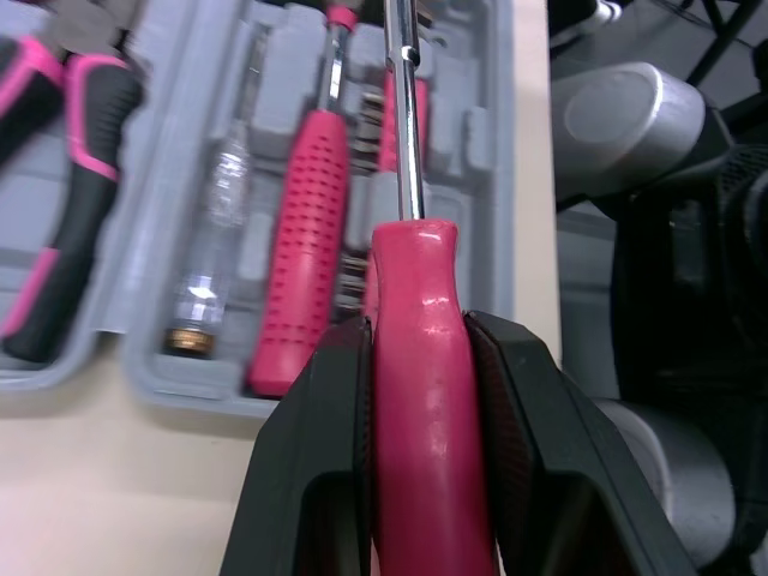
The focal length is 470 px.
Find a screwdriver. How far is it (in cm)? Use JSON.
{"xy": [313, 210], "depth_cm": 15.8}
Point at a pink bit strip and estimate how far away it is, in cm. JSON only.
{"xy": [81, 66], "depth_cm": 15.5}
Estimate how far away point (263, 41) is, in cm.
17.5
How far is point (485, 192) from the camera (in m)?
0.175
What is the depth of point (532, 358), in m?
0.073
